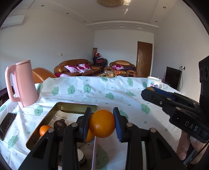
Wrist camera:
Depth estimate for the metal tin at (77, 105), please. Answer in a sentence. I'd estimate 255 mm.
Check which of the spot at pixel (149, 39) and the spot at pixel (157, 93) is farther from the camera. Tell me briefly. Farther: the spot at pixel (149, 39)
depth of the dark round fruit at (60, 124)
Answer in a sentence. It's about 183 mm away.
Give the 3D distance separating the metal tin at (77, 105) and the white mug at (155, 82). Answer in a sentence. I get 440 mm.
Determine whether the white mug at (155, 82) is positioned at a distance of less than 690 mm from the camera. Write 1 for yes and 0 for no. 1
